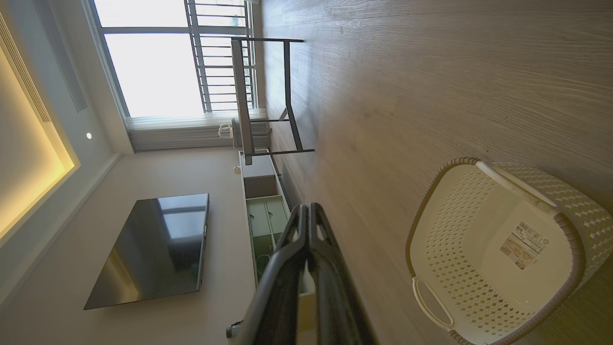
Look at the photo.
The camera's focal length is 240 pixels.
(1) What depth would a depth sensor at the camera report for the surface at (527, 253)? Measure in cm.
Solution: 39.8 centimetres
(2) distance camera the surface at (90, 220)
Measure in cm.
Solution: 207.4 centimetres
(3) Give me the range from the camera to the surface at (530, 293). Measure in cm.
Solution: 39.8 centimetres
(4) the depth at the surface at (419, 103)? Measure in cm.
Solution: 63.9 centimetres
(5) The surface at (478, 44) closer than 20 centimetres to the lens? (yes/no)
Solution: no
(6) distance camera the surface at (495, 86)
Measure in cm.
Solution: 43.9 centimetres
